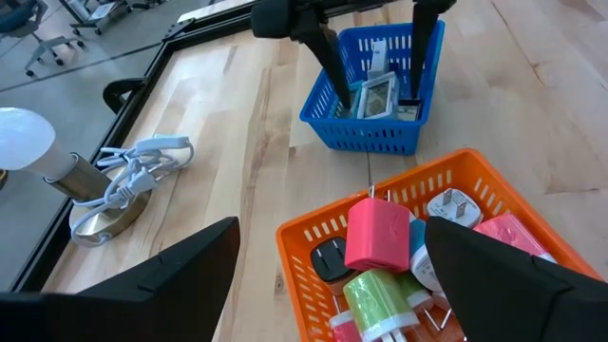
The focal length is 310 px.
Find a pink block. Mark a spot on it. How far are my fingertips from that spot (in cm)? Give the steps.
Where the fingertips would meet: at (335, 227), depth ≈ 11.0 cm
Pink block: at (377, 233), depth ≈ 18.0 cm
Ahead = object depth - fingertip depth = 18.0 - 11.0 = 7.0 cm
Right of the fingertips ≈ 3.1 cm
Down from the fingertips ≈ 1.6 cm
Straight-line distance = √(ahead² + right² + down²) = √(7.0² + 3.1² + 1.6²) = 7.8 cm
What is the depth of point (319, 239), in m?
0.230
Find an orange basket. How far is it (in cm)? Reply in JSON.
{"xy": [446, 180], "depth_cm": 22.5}
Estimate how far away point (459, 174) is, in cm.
22.0
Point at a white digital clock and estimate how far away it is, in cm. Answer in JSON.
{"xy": [377, 95], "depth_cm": 29.4}
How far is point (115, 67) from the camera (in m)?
2.999
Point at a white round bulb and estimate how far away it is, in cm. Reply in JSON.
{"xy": [23, 138], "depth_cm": 27.3}
